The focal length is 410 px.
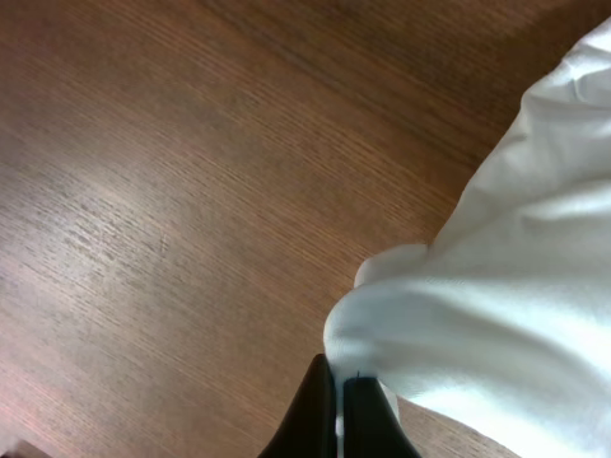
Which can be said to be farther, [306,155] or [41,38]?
[41,38]

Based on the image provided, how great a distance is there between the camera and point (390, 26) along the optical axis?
17.6cm

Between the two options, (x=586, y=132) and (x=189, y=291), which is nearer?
(x=586, y=132)

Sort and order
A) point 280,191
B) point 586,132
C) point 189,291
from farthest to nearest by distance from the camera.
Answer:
point 189,291
point 280,191
point 586,132

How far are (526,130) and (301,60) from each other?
0.105 metres

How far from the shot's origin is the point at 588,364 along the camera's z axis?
176 millimetres

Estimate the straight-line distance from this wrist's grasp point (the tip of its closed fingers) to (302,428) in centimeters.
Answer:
3.4

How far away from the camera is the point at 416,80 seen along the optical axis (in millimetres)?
178

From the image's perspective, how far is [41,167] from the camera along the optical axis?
9.46 inches

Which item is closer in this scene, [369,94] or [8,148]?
[369,94]

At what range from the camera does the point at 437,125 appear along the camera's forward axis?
0.180 meters

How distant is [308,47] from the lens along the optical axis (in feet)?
0.615

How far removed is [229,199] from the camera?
215mm

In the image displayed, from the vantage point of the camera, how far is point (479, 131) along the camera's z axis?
176mm

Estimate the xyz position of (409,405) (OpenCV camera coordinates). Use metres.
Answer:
(0.056, 0.094, 0.216)

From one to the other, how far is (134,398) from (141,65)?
19.4cm

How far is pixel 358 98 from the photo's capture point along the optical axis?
7.35 inches

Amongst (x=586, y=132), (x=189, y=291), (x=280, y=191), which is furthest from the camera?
(x=189, y=291)

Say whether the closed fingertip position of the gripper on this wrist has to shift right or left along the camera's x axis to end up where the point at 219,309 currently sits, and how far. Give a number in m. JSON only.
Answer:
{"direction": "left", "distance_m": 0.055}

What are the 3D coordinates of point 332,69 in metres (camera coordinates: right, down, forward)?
(0.013, -0.072, 0.187)

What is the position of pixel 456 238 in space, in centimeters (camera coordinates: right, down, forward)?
(6.8, 0.4, 18.0)

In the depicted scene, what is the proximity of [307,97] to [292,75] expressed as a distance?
0.039ft

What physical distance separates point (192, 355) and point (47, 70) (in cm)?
17.0

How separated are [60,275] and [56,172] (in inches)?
2.40

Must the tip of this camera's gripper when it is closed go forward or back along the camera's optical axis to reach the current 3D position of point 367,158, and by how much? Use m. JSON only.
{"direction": "forward", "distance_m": 0.097}

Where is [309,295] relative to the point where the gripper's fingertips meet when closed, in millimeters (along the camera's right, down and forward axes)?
(-6, 1, 121)

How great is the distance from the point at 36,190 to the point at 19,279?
0.059 m
